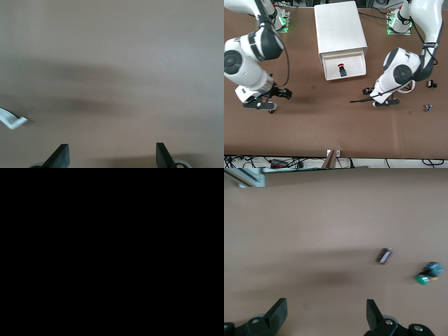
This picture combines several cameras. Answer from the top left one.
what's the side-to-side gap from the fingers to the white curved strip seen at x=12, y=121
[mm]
236 millimeters to the left
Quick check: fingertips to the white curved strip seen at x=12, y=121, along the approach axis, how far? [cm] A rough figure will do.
16 centimeters
